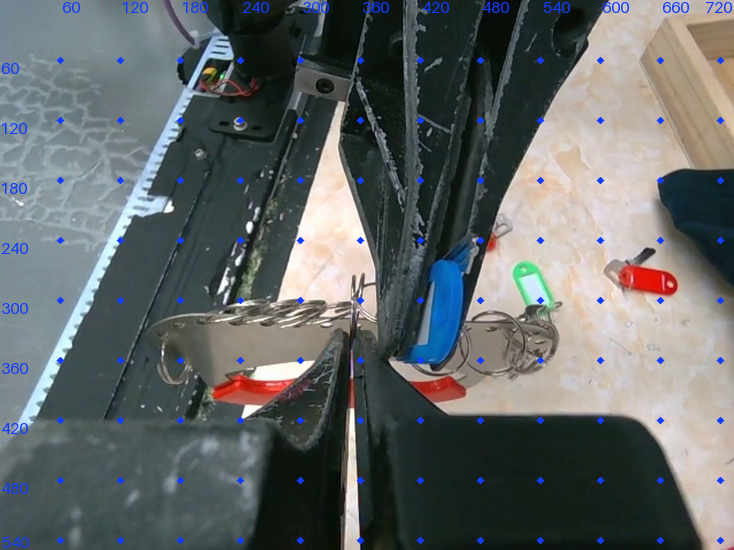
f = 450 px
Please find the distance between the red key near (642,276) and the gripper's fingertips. 329 mm
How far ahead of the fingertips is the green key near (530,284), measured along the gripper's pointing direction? 159 mm
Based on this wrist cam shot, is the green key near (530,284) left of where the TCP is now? Nope
